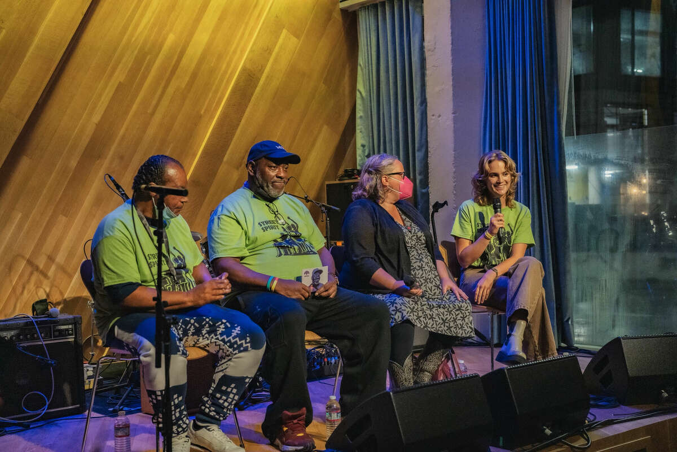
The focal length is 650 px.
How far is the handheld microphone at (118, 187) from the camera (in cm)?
317.4
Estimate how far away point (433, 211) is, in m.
5.000
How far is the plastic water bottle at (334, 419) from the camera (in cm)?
285.0
